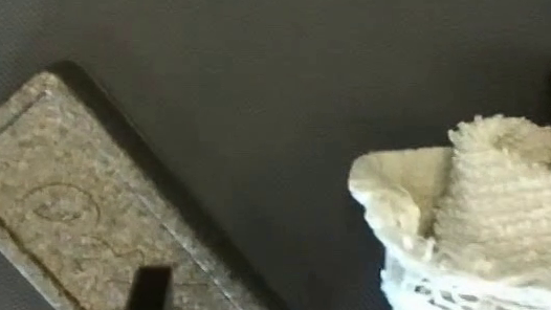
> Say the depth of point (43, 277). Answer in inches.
approx. 9.1in
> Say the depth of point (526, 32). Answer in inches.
approx. 9.3in
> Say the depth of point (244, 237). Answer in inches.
approx. 9.9in
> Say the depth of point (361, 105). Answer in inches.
approx. 9.5in
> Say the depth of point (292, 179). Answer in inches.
approx. 9.7in
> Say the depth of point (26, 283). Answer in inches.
approx. 10.1in
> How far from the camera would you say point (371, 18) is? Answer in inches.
approx. 9.3in
